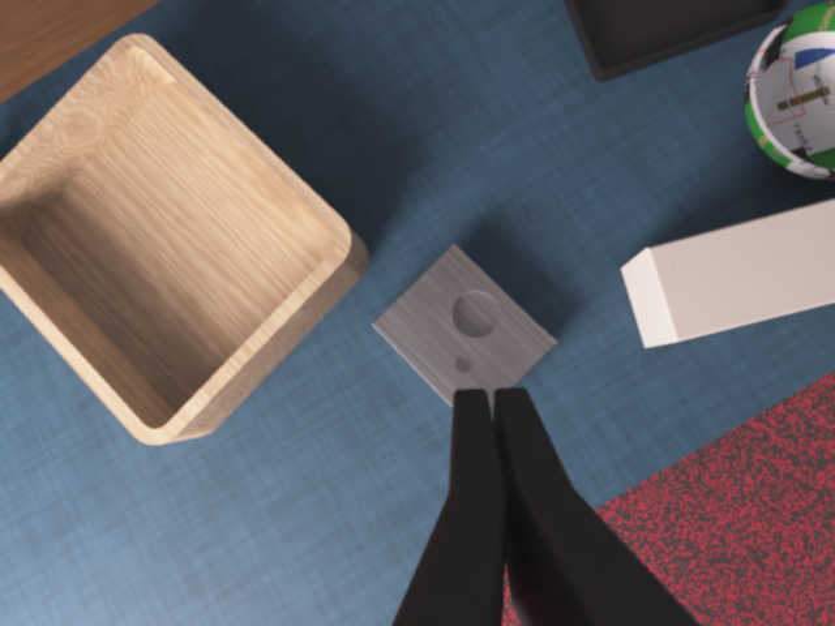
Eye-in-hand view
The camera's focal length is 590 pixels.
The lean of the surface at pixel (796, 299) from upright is 90 deg.
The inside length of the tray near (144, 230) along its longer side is 5.8 in.
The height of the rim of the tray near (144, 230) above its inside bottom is 1.4 in.
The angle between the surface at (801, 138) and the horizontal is 0 deg.
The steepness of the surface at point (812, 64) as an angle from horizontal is 40 deg.
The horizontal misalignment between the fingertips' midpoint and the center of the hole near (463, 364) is 0.8 in.
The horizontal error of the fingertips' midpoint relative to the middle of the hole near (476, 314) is 1.6 in.
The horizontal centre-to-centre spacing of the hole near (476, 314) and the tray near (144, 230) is 6.3 in.
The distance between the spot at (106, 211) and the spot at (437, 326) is 7.5 in.
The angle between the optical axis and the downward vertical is 9 deg.
